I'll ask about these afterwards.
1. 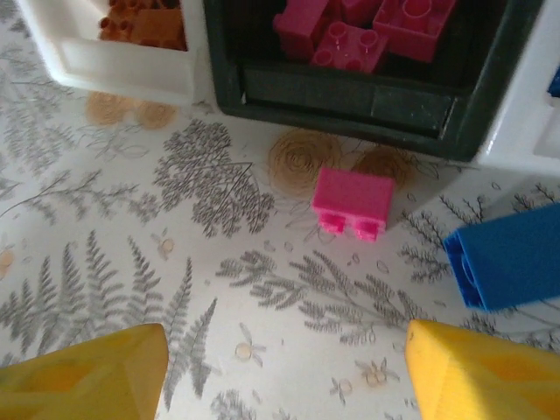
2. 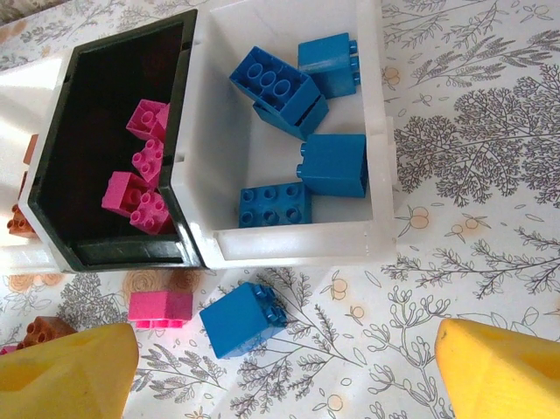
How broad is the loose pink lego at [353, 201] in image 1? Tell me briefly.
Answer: The breadth of the loose pink lego at [353, 201] in image 1 is about 32 mm.
